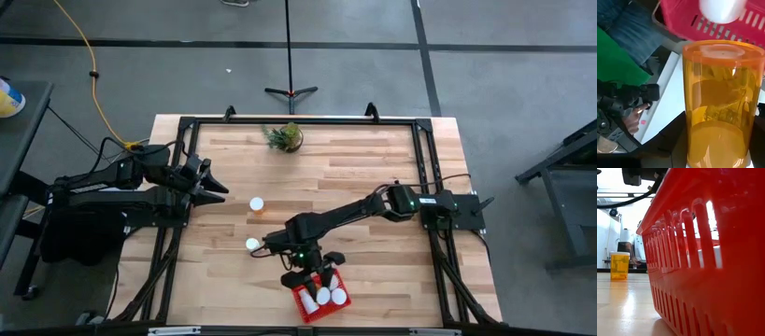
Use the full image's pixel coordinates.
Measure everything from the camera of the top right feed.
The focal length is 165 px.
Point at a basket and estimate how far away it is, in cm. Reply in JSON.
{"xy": [761, 23], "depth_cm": 15.6}
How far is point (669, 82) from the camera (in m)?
3.047
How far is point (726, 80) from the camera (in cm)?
7.1
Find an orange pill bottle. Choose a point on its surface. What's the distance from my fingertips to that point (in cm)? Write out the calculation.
Where the fingertips would meet: pixel (719, 117), depth ≈ 10.9 cm
Orange pill bottle: pixel (721, 104), depth ≈ 7.6 cm
Ahead = object depth − fingertip depth = 7.6 − 10.9 = -3.3 cm
Right of the fingertips ≈ -0.2 cm
Down from the fingertips ≈ -1.2 cm
Straight-line distance = √(ahead² + right² + down²) = √((-3.3)² + (-0.2)² + (-1.2)²) = 3.5 cm
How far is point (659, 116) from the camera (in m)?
2.823
